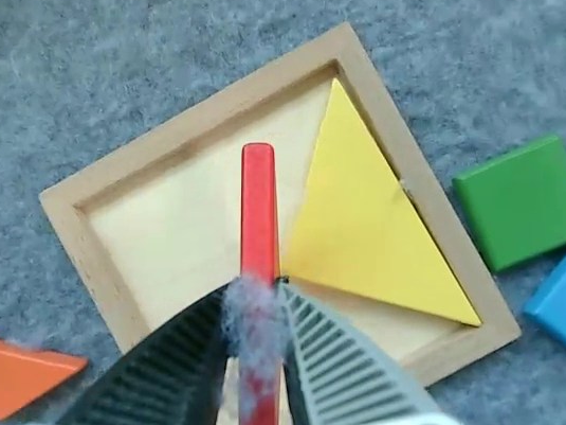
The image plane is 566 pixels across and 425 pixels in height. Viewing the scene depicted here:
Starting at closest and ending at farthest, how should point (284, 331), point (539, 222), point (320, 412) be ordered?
point (320, 412)
point (284, 331)
point (539, 222)

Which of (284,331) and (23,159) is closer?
(284,331)

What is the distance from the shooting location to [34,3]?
172 millimetres

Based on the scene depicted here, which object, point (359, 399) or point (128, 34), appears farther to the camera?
point (128, 34)

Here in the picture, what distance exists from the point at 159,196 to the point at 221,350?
75 millimetres

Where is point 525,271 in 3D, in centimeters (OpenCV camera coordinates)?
(8.3, 2.0, 16.5)

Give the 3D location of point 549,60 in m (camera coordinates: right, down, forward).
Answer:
(0.090, -0.051, 0.165)

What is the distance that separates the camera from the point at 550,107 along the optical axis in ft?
0.541

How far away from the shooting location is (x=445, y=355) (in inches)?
6.22

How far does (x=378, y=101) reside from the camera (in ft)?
0.523

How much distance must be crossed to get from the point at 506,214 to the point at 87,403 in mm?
134

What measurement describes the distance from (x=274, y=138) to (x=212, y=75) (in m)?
0.032

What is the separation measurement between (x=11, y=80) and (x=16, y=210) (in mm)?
47

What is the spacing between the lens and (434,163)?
0.548 feet

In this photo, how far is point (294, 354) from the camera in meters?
0.102

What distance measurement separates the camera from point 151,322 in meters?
0.166

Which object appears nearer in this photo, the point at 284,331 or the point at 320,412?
the point at 320,412

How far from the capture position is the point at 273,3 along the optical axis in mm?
170

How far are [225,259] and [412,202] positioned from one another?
2.59 inches

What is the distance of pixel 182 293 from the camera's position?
0.545ft

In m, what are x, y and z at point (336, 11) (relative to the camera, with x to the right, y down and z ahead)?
(0.019, -0.070, 0.169)

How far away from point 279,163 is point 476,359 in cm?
9.6

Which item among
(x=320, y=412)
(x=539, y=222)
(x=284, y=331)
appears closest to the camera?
(x=320, y=412)
